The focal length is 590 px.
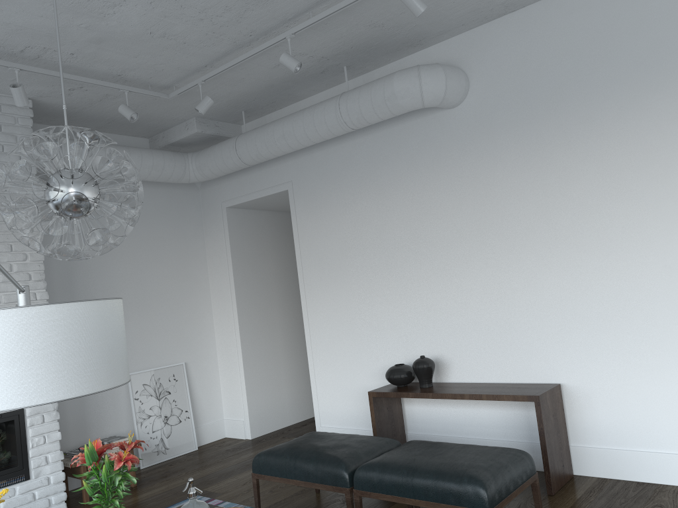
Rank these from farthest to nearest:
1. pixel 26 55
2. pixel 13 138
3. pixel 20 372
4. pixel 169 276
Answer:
pixel 169 276, pixel 13 138, pixel 26 55, pixel 20 372

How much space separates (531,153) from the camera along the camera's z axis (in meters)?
4.09

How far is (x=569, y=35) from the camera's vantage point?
12.8 feet

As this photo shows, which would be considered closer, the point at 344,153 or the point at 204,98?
the point at 204,98

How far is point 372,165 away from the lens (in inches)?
196

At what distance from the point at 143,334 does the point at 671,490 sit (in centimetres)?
455

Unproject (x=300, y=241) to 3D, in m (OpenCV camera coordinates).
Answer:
(-0.36, -0.12, 5.54)

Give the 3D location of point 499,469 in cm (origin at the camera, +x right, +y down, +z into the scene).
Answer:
(80, 108, 294)

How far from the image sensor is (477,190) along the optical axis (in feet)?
14.3

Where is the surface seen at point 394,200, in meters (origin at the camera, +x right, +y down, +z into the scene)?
(0.46, -0.44, 4.84)

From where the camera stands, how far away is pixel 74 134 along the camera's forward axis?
2369 mm

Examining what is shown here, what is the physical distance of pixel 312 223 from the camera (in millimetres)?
5432

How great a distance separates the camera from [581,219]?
153 inches

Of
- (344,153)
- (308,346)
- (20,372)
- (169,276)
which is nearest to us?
(20,372)

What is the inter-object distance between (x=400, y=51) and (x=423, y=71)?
49 centimetres

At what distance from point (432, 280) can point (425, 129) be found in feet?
3.93

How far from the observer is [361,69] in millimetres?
4877

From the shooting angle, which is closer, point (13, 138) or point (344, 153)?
point (13, 138)

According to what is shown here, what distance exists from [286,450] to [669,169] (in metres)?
2.92

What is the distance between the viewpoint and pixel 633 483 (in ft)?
12.1

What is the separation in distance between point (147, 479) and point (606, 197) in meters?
4.31

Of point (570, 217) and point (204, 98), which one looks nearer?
point (570, 217)

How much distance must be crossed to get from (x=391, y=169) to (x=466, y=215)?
31.1 inches
